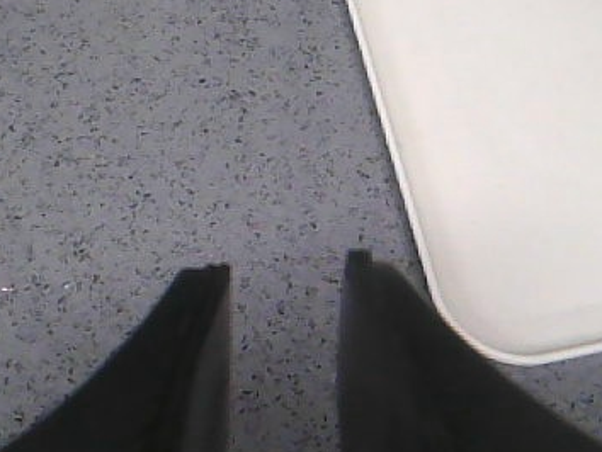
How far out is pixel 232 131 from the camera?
0.37m

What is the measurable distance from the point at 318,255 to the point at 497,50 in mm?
132

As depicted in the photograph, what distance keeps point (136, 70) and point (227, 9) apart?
0.05 m

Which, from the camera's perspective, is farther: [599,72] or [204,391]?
[599,72]

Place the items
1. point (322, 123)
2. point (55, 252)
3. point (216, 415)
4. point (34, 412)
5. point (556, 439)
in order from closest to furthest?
point (556, 439) → point (216, 415) → point (34, 412) → point (55, 252) → point (322, 123)

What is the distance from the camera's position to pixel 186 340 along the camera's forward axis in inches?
3.77

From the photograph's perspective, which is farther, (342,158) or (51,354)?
(342,158)

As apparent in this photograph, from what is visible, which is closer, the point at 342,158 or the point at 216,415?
the point at 216,415

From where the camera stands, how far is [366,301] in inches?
4.34

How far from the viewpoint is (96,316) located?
0.34 m

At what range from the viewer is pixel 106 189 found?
0.36 meters

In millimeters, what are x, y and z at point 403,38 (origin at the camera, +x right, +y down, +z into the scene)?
(49, -89, 390)

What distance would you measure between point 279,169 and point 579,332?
0.452ft

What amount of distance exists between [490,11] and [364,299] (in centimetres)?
31.7

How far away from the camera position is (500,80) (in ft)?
1.25

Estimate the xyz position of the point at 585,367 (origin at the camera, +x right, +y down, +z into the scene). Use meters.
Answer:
(0.110, 0.054, 0.336)

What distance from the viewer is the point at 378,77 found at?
14.95 inches

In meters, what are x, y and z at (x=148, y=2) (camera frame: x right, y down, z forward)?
(-0.075, -0.109, 0.399)

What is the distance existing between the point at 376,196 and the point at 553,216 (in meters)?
0.07

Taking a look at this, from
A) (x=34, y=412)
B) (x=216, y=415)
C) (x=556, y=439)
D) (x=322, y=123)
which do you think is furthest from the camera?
(x=322, y=123)

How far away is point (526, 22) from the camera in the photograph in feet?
1.29

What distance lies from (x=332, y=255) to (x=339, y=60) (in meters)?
0.10

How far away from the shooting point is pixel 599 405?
0.33 metres
